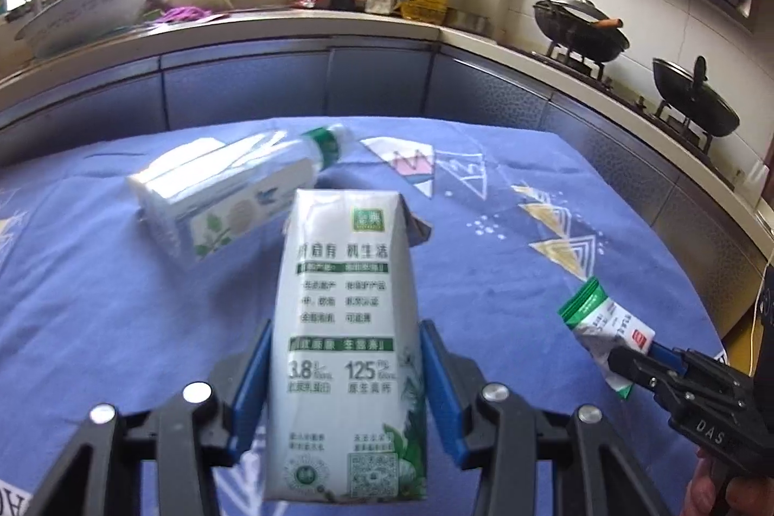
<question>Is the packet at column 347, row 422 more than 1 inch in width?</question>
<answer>yes</answer>
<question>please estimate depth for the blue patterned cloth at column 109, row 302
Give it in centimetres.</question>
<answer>approx. 20 centimetres</answer>
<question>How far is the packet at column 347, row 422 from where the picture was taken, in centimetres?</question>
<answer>approx. 8 centimetres</answer>
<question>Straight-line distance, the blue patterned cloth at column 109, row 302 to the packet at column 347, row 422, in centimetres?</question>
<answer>approx. 20 centimetres</answer>
